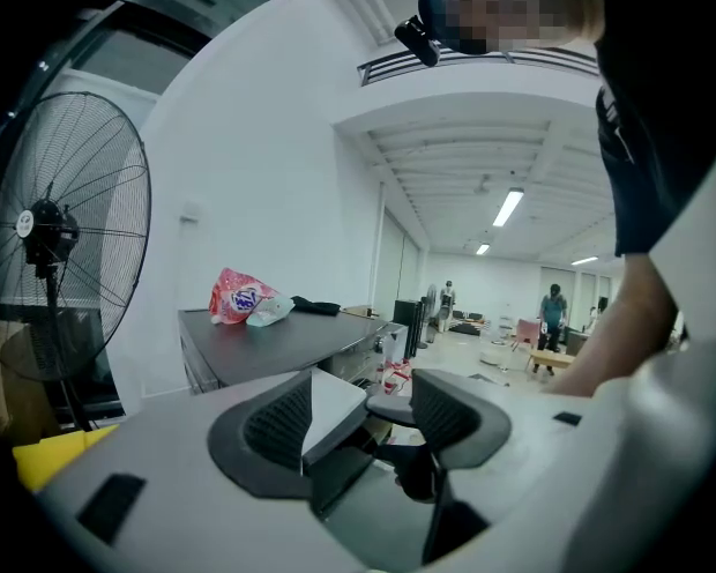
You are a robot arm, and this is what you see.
Operator: Taking 300 cm as the threshold, is the surface at (424, 156) beyond it from the camera?
Options: Yes | No
Robot: No
Operator: What depth does the camera see the surface at (314, 351) at?
Options: 34.6 cm | 14.8 cm | 52.9 cm | 22.7 cm
Robot: 34.6 cm
Operator: Give the 3D distance separating the surface at (314, 351) and the surface at (290, 333).
Options: 12.8 cm | 94.3 cm | 24.9 cm | 48.5 cm
Robot: 12.8 cm
